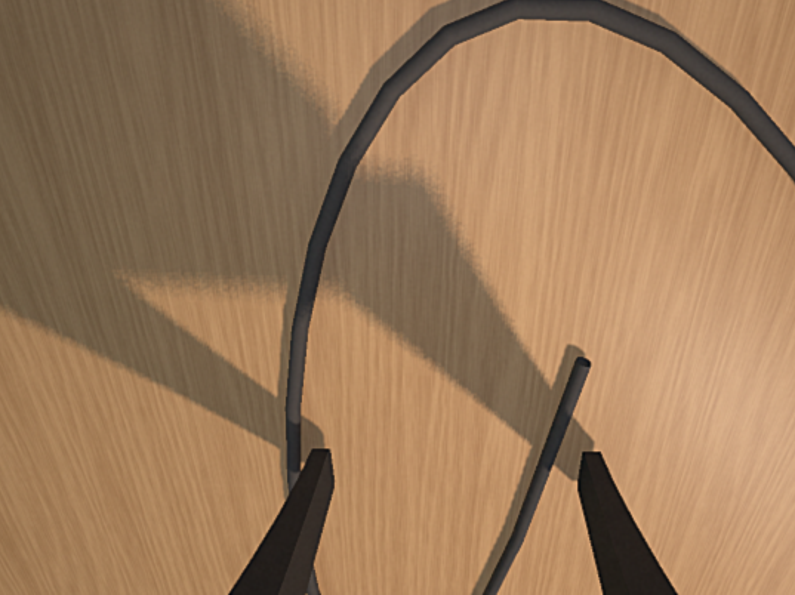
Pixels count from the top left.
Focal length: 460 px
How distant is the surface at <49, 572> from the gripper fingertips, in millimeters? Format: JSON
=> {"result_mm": 151}
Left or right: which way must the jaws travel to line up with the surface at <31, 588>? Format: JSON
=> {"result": "left"}
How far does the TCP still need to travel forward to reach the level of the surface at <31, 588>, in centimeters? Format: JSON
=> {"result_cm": 0.6}
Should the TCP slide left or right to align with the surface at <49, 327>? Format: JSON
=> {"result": "left"}
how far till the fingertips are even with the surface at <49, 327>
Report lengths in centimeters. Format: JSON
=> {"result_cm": 0.5}
